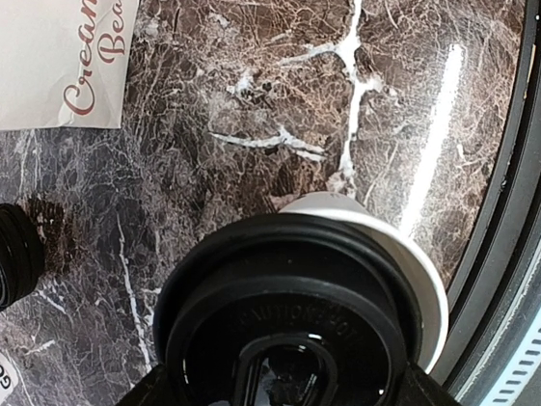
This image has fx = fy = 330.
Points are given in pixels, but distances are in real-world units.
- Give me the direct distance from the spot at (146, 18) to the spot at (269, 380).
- 23.0 centimetres.
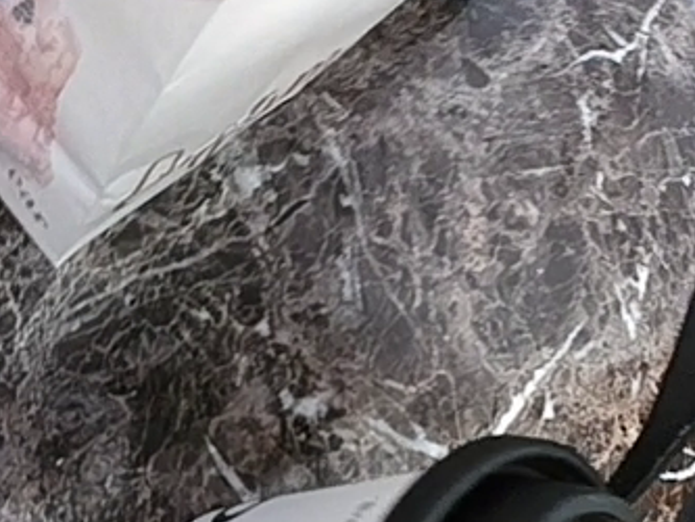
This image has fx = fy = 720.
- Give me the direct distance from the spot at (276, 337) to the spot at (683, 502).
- 24.4 centimetres.
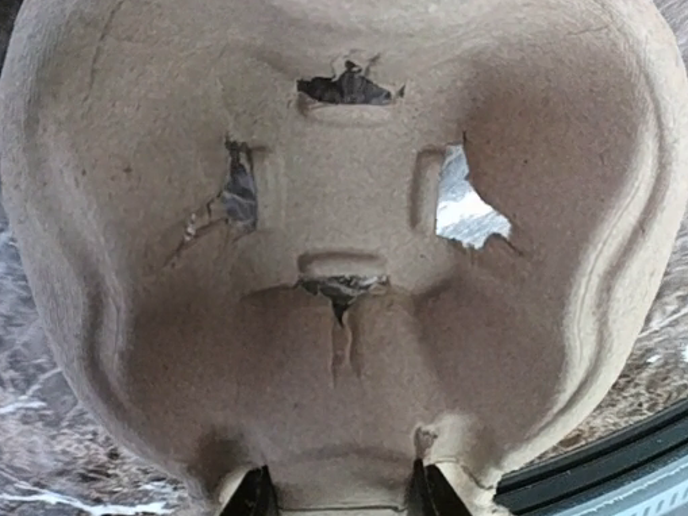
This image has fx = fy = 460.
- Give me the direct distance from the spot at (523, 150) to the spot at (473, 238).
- 6.3 centimetres.
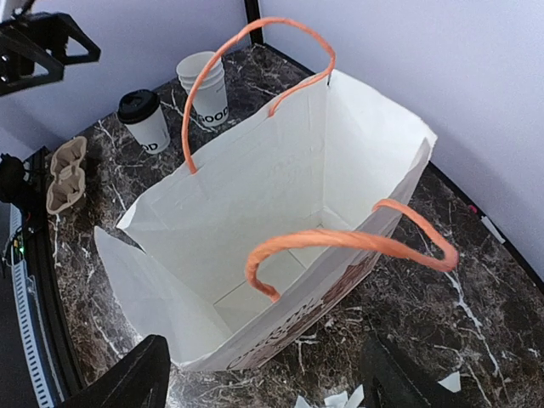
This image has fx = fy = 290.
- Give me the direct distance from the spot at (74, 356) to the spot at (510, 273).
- 73.9 centimetres.
